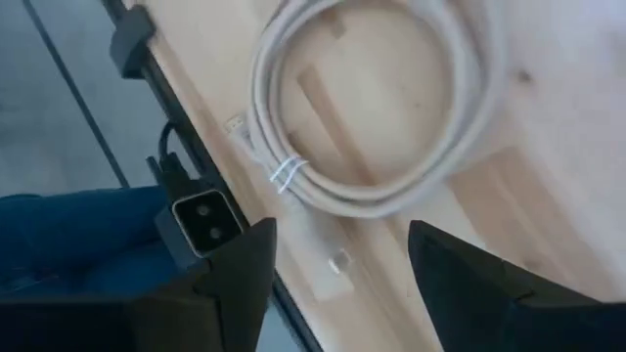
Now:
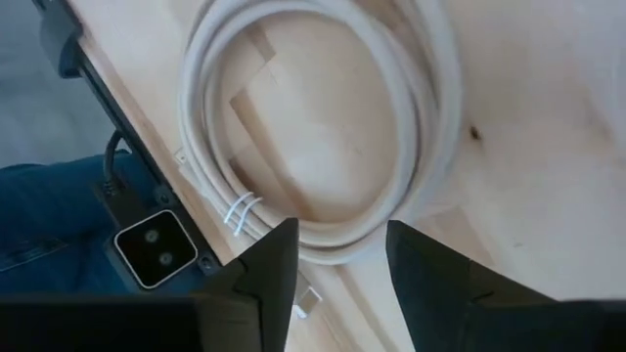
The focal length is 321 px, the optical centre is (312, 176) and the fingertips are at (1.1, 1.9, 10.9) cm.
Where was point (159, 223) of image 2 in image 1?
[209, 201]
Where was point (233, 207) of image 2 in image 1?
[282, 166]
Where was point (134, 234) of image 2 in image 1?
[189, 206]
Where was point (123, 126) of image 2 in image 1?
[177, 117]
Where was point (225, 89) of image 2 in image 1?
[292, 68]
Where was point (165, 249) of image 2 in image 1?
[215, 225]
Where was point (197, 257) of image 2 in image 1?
[238, 230]
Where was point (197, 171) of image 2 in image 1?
[253, 134]
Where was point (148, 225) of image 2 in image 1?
[200, 200]
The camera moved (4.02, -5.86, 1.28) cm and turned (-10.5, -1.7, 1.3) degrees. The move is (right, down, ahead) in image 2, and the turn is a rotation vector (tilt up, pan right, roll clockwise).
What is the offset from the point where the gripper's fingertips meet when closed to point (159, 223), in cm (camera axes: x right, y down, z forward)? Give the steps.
Same point in image 1: (209, 201)
Lens distortion: small
Without the rotation = (209, 201) rotated by (10.5, 1.7, -1.3) degrees = (219, 144)
Disparity in y = 144 - 223 = -79 px
Pixels from centre = 144 - 176 = -32 px
Depth = (focal length × move down - pixels from centre × move ahead) / disparity = (321 × (-5.86) - (-32) × 1.28) / (-79) = (-1881.06 - (-40.96)) / (-79) = -1840.1 / (-79) = 23.3 cm
Right of the camera = (x - centre x) × depth / focal length = (159 - 312) × 23.3 / 321 = -11.1 cm
Down from the camera = (y - centre y) × depth / focal length = (223 - 176) × 23.3 / 321 = 3.4 cm
From the fingertips = (right, down, depth) - fingertips = (-11.1, 3.4, 23.3) - (1.1, 1.9, 10.9) = (-12.2, 1.5, 12.4) cm
Between the fingers? no
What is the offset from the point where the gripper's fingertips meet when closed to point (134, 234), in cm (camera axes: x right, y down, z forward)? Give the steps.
Same point in image 1: (189, 206)
Lens distortion: small
Without the rotation = (189, 206) rotated by (10.5, 1.7, -1.3) degrees = (200, 150)
Disparity in y = 150 - 234 = -84 px
Pixels from centre = 150 - 176 = -26 px
Depth = (focal length × move down - pixels from centre × move ahead) / disparity = (321 × (-5.86) - (-26) × 1.28) / (-84) = (-1881.06 - (-33.28)) / (-84) = -1847.78 / (-84) = 22.0 cm
Right of the camera = (x - centre x) × depth / focal length = (134 - 312) × 22.0 / 321 = -12.2 cm
Down from the camera = (y - centre y) × depth / focal length = (234 - 176) × 22.0 / 321 = 4.0 cm
From the fingertips = (right, down, depth) - fingertips = (-12.2, 4.0, 22.0) - (1.1, 1.9, 10.9) = (-13.3, 2.1, 11.1) cm
Between the fingers? no
